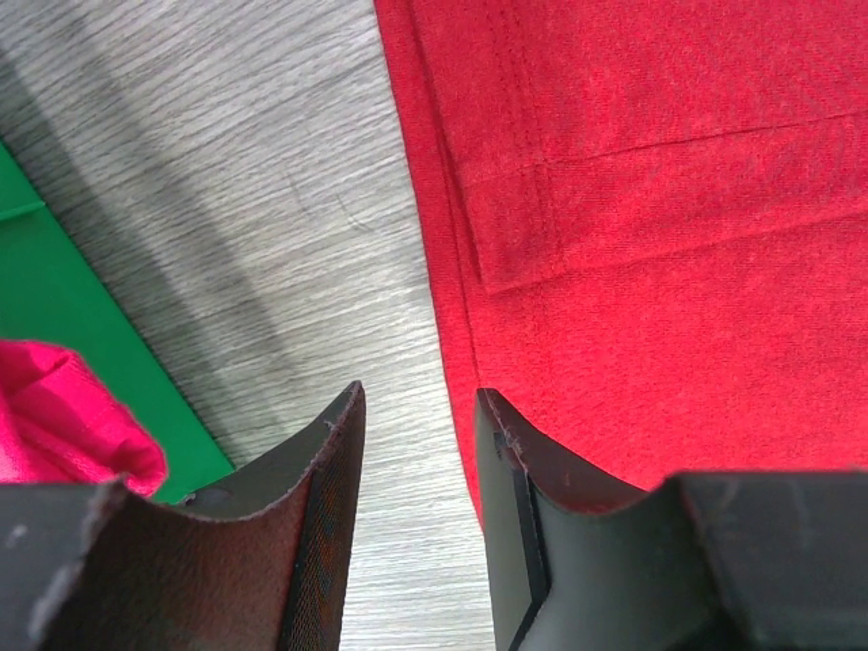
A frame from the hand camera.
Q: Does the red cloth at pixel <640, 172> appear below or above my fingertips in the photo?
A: above
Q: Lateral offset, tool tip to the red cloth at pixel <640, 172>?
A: right: 60 mm
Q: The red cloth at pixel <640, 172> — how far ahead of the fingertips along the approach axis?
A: roughly 43 mm
